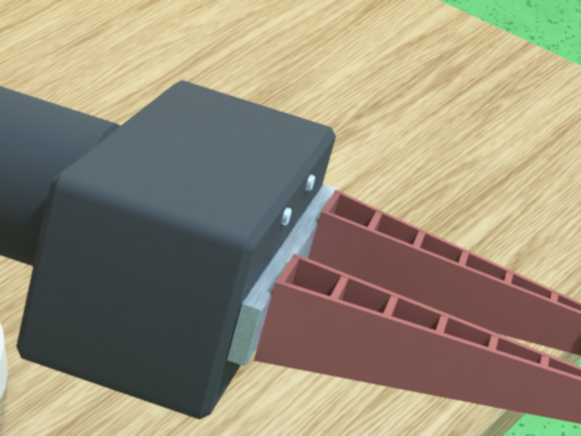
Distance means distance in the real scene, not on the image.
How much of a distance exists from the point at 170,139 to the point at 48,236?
6.0 cm

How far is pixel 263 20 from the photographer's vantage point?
49.40 inches

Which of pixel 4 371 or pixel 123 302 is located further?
pixel 4 371

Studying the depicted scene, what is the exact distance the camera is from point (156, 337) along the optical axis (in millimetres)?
409

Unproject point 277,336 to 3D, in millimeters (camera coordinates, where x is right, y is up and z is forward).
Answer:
(-4, -33, 420)

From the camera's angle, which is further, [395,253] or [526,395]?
[395,253]

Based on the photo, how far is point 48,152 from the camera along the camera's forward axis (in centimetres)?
44.6

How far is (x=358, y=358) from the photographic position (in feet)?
1.38

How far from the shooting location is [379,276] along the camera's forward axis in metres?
0.48

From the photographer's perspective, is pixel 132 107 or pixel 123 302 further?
pixel 132 107

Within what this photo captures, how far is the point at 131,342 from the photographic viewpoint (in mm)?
411

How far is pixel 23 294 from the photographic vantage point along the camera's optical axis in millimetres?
996

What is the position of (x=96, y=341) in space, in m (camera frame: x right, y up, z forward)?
(-0.053, -0.034, 0.414)

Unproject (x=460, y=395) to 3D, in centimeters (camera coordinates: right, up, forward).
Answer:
(4.8, -5.0, 42.4)

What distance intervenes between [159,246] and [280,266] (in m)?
0.05

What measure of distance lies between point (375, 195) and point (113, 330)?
685 millimetres

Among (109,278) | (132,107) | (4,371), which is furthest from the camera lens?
(132,107)

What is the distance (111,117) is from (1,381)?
0.957ft

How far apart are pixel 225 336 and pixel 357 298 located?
4.7 centimetres

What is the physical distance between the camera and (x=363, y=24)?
1.25 metres

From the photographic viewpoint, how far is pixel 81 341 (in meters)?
0.41

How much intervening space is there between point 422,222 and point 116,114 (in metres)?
0.25

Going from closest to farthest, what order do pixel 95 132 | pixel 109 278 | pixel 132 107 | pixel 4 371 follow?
1. pixel 109 278
2. pixel 95 132
3. pixel 4 371
4. pixel 132 107
